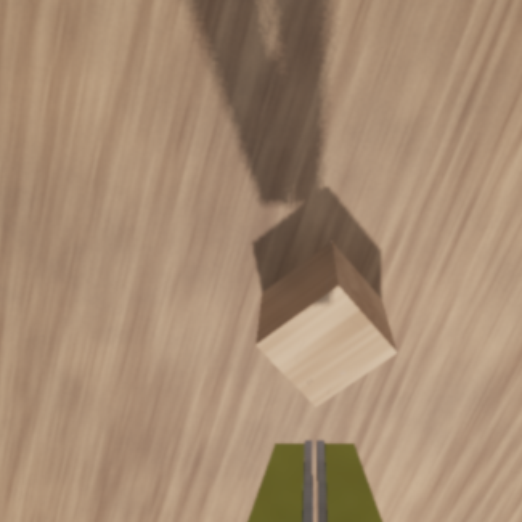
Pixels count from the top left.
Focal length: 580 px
> Estimate the left/right move needed to align the gripper with the block. Report lengths in inches.
right: 0.1
> Is the spot at pixel x=445, y=156 to the gripper's left or to its right?
right
> In the wrist camera, up or down from the end effector centerline, how far is the block in inches?
up: 0.8
> How far away is the spot at pixel x=32, y=424 from the hand's fingertips in inches?
5.1
> Gripper needs to go left or right to reach the spot at pixel x=66, y=37?
left
> Would you say the end effector should go up or down, in its camera view, to point directly at the spot at pixel x=66, y=37?
up
> Along the approach axis only, how far from the fingertips to the block in inches?
1.5
